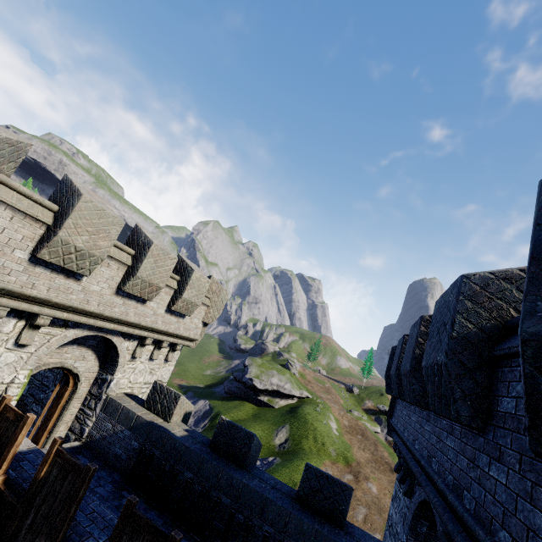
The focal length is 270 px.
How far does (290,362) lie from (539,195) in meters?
63.6

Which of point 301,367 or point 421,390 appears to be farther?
point 301,367

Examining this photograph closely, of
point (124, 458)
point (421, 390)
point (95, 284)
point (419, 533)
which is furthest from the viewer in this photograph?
point (124, 458)

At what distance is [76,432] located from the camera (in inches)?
373

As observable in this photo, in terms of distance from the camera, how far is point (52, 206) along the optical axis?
6.54 metres

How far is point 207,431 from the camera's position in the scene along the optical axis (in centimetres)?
4009

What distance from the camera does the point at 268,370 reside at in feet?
167

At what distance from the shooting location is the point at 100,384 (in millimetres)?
9906

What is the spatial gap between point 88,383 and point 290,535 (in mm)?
8211

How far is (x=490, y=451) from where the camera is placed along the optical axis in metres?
2.73

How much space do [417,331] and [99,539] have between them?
23.7 ft

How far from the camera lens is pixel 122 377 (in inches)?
406

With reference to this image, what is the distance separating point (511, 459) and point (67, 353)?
11052 mm

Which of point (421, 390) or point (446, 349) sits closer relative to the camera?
point (446, 349)

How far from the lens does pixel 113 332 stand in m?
9.40

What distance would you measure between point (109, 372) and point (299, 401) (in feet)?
150

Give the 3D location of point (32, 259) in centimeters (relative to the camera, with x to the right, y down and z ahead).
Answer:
(-566, -27, 643)

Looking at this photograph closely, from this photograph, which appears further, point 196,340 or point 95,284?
point 196,340

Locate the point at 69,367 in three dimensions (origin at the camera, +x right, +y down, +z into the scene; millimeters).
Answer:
(-6696, 3215, 8984)

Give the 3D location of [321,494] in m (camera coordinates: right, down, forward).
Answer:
(1.37, 6.09, 7.37)

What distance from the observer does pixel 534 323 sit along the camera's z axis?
5.17 feet

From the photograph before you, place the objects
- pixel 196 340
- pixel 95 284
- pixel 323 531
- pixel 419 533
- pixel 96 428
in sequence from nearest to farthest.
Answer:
pixel 419 533, pixel 323 531, pixel 95 284, pixel 96 428, pixel 196 340

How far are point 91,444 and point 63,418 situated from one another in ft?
4.16
